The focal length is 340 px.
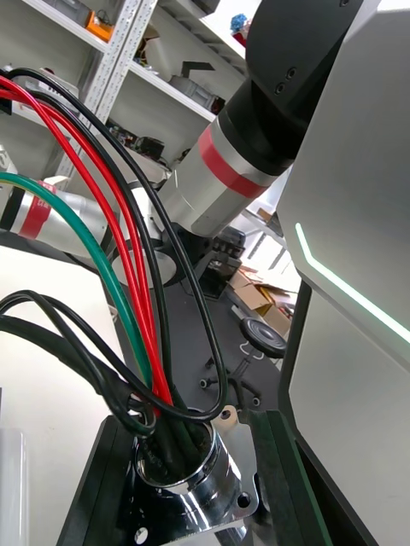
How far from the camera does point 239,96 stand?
0.290 meters

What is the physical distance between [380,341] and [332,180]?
0.251 ft

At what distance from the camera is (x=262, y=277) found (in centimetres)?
336.6

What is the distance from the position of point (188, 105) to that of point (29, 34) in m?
1.100

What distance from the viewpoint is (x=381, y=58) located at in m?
0.134

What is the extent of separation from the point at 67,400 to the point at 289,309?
9.079 feet

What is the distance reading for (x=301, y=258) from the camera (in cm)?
17.6

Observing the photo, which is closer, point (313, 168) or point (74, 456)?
point (313, 168)

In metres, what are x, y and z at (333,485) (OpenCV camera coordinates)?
(0.071, 0.116, 0.178)

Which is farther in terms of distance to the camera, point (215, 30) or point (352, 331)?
point (215, 30)

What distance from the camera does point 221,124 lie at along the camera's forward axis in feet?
0.999

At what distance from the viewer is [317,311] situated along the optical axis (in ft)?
0.604

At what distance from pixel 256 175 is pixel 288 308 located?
2.964m

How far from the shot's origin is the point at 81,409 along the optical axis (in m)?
0.561

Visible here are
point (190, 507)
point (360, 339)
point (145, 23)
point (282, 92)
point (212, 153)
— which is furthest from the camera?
point (145, 23)

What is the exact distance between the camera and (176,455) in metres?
0.088

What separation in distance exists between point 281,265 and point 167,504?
11.810 feet

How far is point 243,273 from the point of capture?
3263 mm

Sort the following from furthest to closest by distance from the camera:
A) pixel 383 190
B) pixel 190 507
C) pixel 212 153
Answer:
1. pixel 212 153
2. pixel 383 190
3. pixel 190 507

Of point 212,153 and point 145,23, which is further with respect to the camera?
point 145,23

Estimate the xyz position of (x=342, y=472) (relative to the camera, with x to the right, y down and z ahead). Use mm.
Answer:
(73, 105, 172)

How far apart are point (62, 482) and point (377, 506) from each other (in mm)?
431

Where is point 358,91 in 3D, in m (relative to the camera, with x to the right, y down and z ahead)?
(0.068, -0.078, 0.144)
